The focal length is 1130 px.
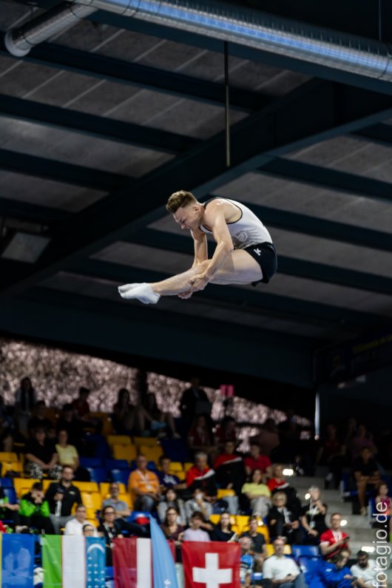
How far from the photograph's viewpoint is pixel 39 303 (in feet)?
66.2

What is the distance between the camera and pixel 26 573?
12227 millimetres

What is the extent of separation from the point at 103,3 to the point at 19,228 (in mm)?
8315

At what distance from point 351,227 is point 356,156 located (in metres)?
2.61

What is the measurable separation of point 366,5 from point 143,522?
6934 mm

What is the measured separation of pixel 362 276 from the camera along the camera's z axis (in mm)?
19484

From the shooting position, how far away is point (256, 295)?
66.8ft

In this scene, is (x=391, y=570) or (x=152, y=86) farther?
(x=391, y=570)

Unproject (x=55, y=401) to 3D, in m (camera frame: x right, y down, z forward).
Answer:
(-2.58, 1.99, 20.77)

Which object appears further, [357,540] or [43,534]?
[357,540]

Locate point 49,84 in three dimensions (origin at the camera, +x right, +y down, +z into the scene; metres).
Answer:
(-1.74, -2.48, 13.39)

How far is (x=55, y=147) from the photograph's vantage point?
1495cm

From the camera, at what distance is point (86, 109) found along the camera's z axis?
13984mm

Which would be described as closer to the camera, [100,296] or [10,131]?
[10,131]

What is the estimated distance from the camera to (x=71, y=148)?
14992mm

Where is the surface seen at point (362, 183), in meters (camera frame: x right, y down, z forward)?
(2.29, -1.52, 15.50)

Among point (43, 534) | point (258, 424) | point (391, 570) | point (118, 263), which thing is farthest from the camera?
point (258, 424)

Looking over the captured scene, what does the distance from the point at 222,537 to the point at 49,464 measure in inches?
112

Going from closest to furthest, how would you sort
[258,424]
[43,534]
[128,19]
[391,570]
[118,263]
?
[128,19] → [43,534] → [391,570] → [118,263] → [258,424]

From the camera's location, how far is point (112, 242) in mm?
16391

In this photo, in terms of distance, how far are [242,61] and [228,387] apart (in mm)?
10190

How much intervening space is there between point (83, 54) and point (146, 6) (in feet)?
11.4

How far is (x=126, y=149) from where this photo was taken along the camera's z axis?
588 inches
